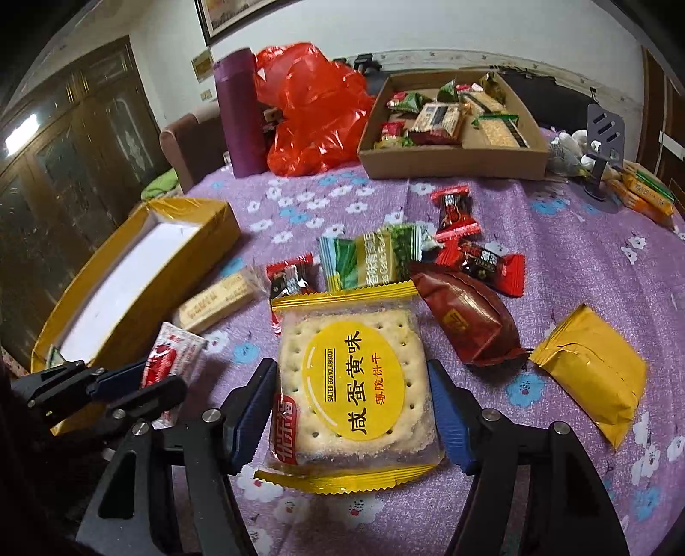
Find the depth of the spot at (251,98). I need it in cm.
Answer: 30.0 centimetres
Let me check the distance from the spot at (433,297) to the spot at (535,171). I need it in cm.
Answer: 21.0 centimetres
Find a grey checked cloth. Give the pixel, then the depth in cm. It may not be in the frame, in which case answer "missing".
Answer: missing
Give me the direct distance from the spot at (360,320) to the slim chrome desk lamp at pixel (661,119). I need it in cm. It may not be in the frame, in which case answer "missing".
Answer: missing
Find an egg-yolk biscuit pack. Give the pixel, then the depth in cm. It may not be in the frame, in which case answer "missing".
Answer: (353,382), 10.5 centimetres
